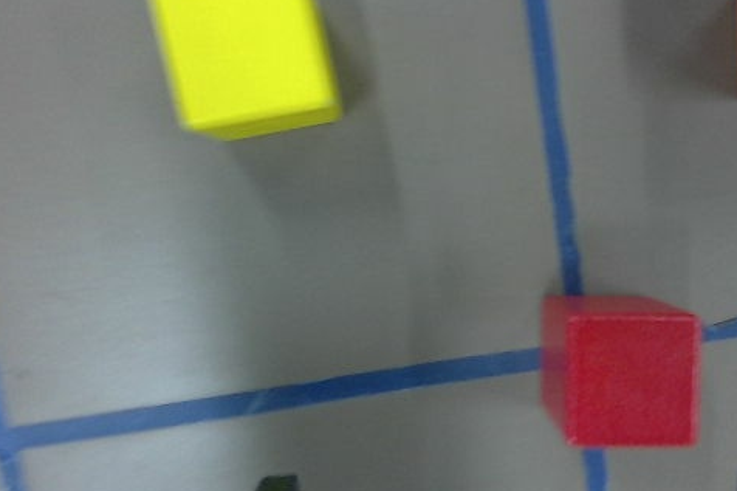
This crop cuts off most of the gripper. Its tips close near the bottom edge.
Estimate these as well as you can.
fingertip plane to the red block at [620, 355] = 12.8 centimeters
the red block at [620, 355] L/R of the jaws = right
